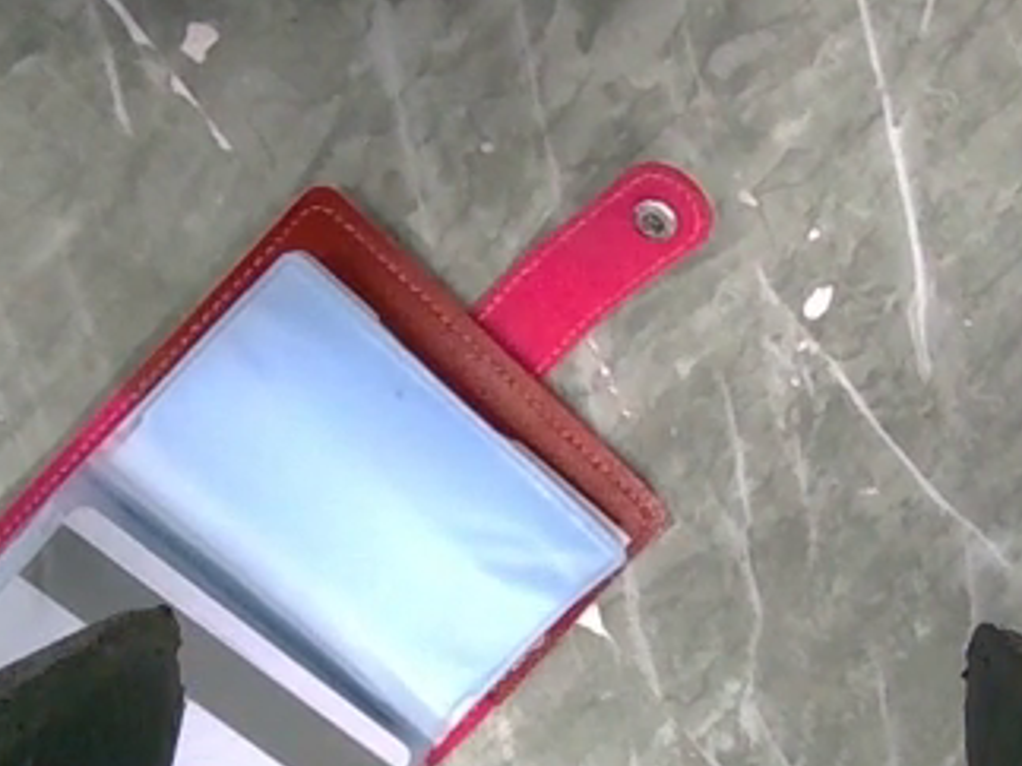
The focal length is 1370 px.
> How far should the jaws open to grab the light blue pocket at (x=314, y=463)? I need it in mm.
around 58mm
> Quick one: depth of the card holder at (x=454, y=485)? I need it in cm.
around 28.1cm
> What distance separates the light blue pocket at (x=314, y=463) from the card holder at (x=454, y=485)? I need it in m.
around 0.028m
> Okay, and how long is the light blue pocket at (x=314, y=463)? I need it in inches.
around 3.7in
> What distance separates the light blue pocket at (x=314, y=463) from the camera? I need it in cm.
around 27.6cm
